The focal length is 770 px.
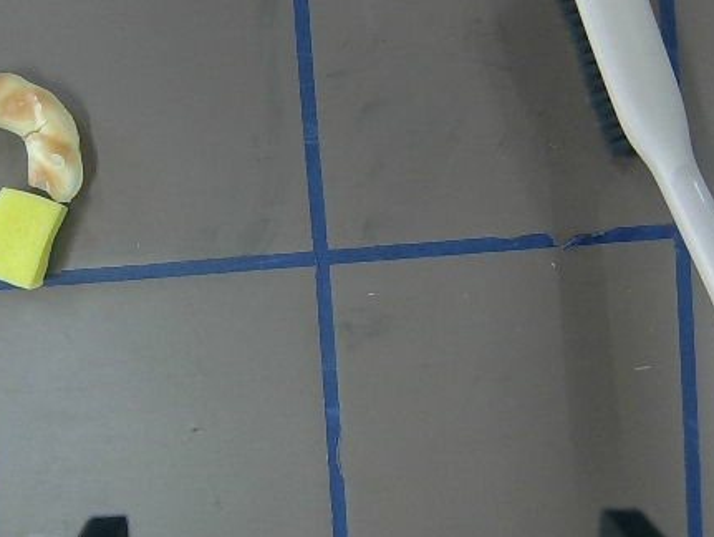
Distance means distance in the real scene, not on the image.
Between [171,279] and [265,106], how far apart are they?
131mm

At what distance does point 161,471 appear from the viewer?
518 mm

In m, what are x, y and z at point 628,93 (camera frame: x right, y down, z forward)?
(0.162, -0.104, 0.464)

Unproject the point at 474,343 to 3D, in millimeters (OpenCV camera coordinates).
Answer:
(78, 50, 520)

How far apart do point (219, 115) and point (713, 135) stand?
0.325 metres

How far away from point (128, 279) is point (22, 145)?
0.114m

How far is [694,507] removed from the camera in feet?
1.754

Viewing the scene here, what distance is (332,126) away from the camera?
0.504 m

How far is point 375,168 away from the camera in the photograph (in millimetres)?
507

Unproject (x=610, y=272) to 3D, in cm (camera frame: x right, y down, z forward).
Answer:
(16.8, 0.3, 52.0)

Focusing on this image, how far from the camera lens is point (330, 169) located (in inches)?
19.93

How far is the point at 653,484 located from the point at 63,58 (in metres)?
0.487

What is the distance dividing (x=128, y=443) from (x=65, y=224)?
15.4 centimetres

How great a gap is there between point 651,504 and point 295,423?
0.246 m

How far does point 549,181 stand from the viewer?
513mm

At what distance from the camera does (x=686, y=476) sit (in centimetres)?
53.3

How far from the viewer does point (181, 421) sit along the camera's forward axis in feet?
1.693

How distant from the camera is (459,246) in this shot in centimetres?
51.4
